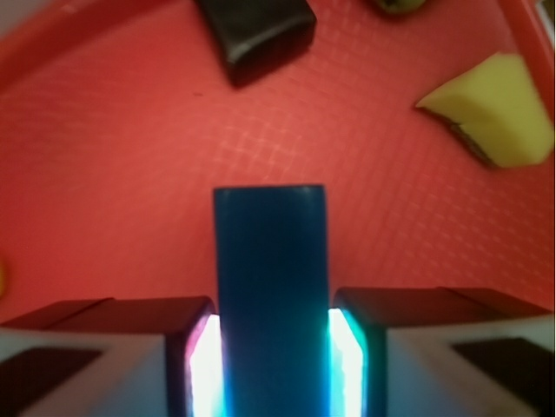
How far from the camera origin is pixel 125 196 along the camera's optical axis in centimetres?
14.0

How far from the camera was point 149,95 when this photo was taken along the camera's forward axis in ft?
0.442

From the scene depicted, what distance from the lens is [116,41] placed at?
13.0 cm

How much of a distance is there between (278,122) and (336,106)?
1.18 inches

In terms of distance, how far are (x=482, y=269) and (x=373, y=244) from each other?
6.9cm

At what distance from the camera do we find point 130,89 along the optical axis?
0.134 metres

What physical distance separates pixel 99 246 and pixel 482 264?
0.209 m

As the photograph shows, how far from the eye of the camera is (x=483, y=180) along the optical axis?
15.0 cm

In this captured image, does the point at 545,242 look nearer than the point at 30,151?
No

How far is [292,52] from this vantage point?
5.12 inches

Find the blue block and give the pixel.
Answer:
(272,296)

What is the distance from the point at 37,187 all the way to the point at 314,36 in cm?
15.2

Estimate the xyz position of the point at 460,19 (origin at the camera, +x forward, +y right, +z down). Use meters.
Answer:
(0.139, 0.105, -0.103)

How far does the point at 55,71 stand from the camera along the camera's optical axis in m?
0.130

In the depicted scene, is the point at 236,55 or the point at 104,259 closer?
the point at 236,55

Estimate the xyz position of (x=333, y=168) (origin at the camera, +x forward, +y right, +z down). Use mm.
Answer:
(144, 35, -22)

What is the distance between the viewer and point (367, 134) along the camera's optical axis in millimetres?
143

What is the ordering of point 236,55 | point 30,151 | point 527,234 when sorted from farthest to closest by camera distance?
point 527,234
point 30,151
point 236,55
